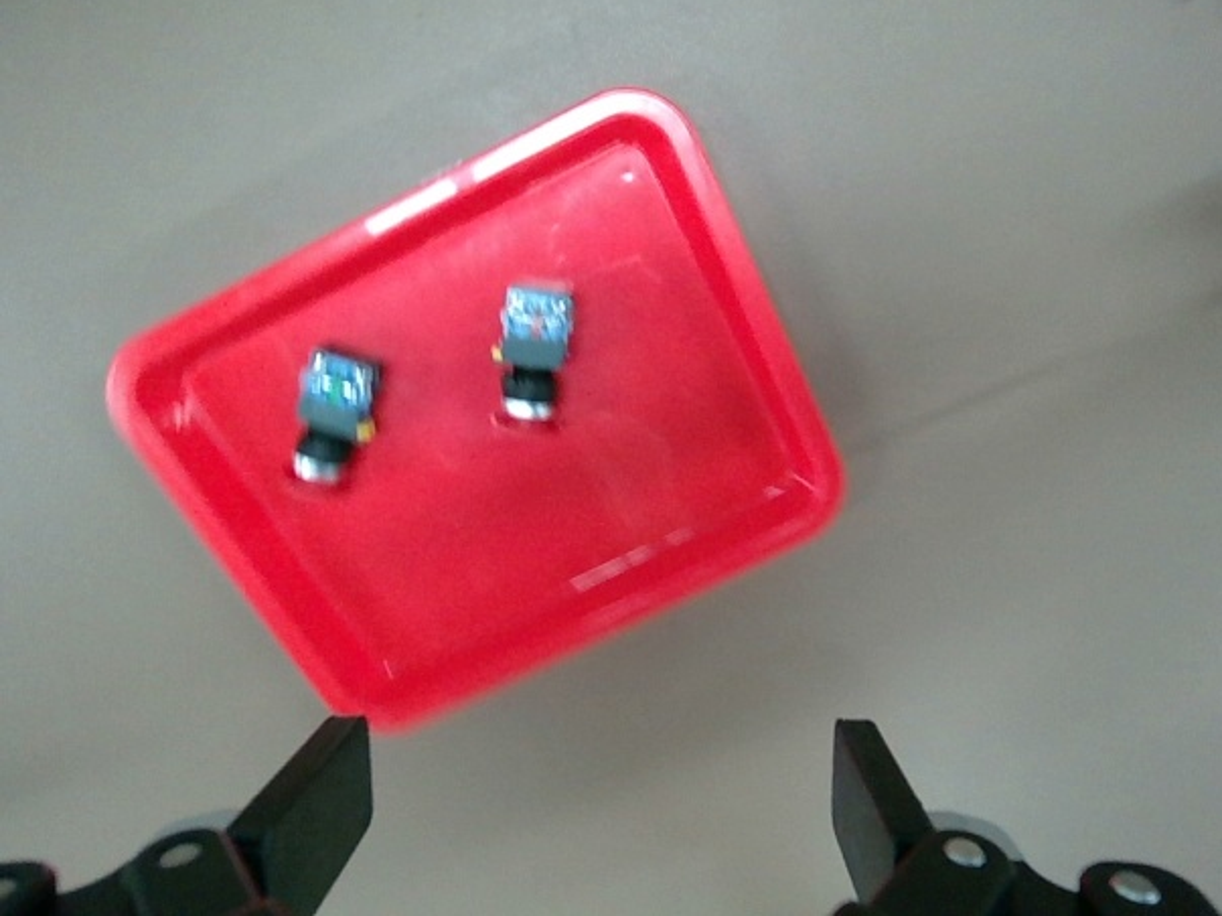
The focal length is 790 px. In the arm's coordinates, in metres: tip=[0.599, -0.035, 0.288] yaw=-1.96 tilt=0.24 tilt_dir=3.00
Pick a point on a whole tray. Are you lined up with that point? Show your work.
Whole tray: pixel (730, 533)
Where the gripper would land: (604, 386)
Error right in the picture ≈ 0.071 m
Error up in the picture ≈ -0.088 m
Picture right, in the arm's axes = (cos(yaw), sin(yaw)) = (cos(-1.96), sin(-1.96)) = (-0.379, -0.925)
Picture up, in the arm's axes = (-sin(yaw), cos(yaw)) = (0.925, -0.379)
Move = error right · picture right + error up · picture up = 0.071 · (-0.379, -0.925) + (-0.088) · (0.925, -0.379) = (-0.108, -0.032) m
New position = tip + move = (0.599, -0.035) + (-0.108, -0.032) = (0.491, -0.067) m
Distance to move = √((-0.108)² + (-0.032)²) = 0.113 m
Lined up (within 0.02 m)? 0.113 ≥ 0.02, so no
